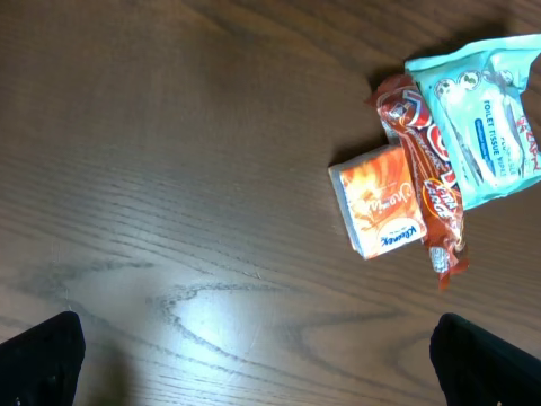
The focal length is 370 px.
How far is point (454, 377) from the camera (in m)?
0.084
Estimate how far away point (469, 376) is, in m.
0.078
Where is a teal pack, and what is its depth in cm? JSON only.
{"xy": [472, 79], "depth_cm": 25.1}
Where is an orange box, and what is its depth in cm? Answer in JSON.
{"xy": [372, 178], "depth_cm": 25.9}
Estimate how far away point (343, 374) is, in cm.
32.8
